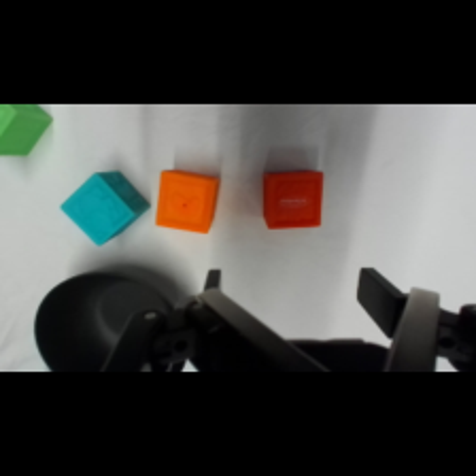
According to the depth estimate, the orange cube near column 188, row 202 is 26 centimetres from the camera.
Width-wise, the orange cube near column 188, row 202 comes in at 5 centimetres.
